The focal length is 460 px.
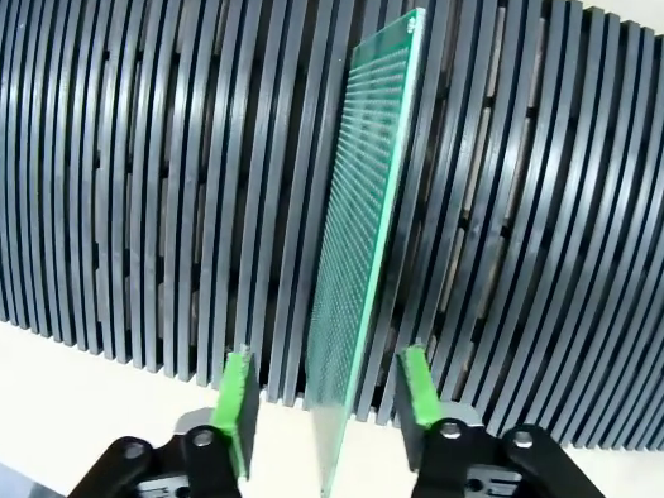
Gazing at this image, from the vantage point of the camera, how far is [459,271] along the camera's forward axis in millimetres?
161

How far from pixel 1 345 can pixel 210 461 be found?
0.215 metres

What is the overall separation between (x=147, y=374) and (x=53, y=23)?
6.55 inches

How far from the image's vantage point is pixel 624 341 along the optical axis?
160mm

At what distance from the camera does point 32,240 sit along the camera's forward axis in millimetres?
180

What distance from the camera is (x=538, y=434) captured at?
0.336 ft

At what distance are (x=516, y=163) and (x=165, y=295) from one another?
145mm

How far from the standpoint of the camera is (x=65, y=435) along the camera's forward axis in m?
0.235

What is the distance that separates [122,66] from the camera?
157 mm

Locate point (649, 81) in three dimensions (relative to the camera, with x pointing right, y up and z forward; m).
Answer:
(0.117, 0.062, 0.132)

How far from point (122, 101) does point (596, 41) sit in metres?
0.178

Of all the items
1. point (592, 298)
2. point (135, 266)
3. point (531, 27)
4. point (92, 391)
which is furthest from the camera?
point (92, 391)

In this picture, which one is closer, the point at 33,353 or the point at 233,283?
the point at 233,283

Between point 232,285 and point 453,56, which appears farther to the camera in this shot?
point 232,285

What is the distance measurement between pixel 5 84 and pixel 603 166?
0.252 metres

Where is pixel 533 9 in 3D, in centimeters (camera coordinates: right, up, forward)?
(7.0, 8.3, 13.3)

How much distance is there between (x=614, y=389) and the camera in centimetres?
16.8

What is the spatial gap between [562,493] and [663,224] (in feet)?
0.391

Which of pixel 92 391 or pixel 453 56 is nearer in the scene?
pixel 453 56

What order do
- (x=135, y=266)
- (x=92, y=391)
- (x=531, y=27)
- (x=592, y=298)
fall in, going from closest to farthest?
(x=531, y=27) → (x=592, y=298) → (x=135, y=266) → (x=92, y=391)

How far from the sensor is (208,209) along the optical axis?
0.167m

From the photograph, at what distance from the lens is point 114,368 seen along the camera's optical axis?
20.4 cm

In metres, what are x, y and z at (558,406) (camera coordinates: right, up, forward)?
(0.098, -0.068, 0.174)
